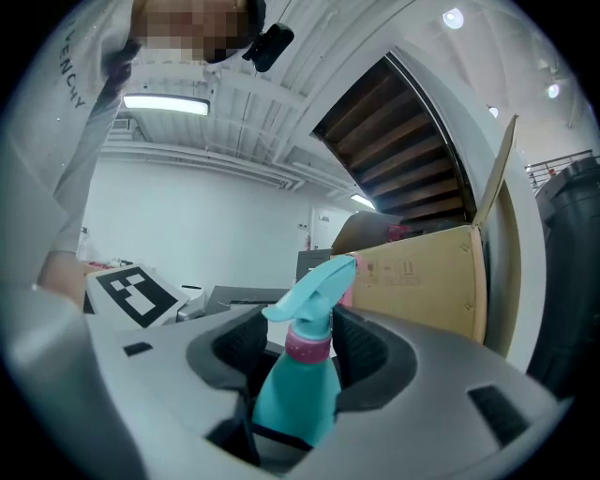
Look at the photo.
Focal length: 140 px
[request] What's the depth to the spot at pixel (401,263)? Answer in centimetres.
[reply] 32
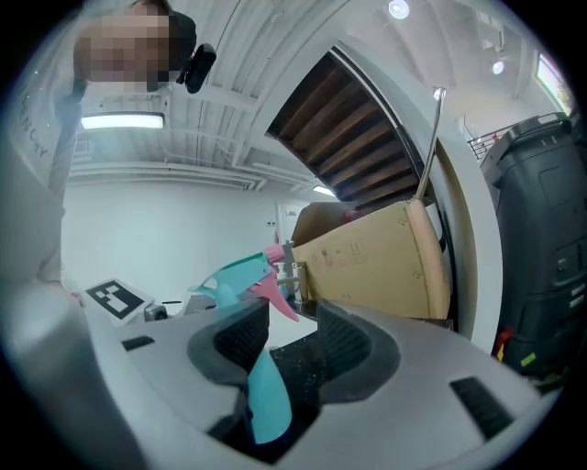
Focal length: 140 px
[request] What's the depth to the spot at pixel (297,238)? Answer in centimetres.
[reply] 65
